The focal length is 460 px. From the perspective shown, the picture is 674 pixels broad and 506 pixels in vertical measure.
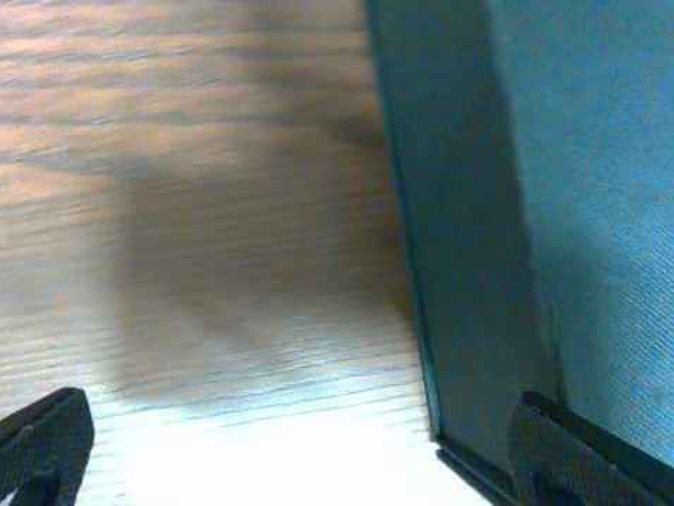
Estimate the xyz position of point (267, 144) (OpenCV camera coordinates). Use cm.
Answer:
(-2.6, -4.1, 17.0)

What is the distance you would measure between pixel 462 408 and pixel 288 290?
0.07m

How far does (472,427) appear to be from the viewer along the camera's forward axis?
14.7 cm

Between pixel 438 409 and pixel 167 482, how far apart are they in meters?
0.10

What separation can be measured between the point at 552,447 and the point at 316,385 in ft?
0.31

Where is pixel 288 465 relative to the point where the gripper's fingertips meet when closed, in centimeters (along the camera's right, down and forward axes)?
(-0.8, 4.2, 6.6)

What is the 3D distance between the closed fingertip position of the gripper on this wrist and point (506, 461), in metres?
0.07

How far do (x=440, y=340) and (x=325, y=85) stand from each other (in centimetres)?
10.4

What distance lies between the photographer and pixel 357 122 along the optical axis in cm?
17.7

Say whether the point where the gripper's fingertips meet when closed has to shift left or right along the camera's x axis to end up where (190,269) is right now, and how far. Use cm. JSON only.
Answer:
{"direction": "left", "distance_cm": 4.4}

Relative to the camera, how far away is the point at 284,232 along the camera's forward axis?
16.8 cm

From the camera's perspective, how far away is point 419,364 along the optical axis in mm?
173

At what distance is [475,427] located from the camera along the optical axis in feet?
0.47

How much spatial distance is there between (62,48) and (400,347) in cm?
16.9

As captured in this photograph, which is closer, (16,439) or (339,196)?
(16,439)

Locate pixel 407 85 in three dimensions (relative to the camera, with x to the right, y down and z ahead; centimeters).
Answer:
(2.5, -6.0, 16.5)

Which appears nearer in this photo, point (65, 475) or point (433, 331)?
point (65, 475)

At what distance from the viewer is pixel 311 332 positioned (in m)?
0.17

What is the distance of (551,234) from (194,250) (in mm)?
114

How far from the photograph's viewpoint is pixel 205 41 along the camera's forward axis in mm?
170

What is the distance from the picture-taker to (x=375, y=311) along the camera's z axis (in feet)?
0.56

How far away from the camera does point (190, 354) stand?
0.16 m

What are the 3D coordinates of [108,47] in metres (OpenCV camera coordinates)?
(-0.086, -0.078, 0.164)

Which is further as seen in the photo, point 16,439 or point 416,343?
point 416,343

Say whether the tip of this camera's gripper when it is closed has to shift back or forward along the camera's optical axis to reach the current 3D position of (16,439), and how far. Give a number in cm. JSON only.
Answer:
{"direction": "back", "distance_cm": 2.6}
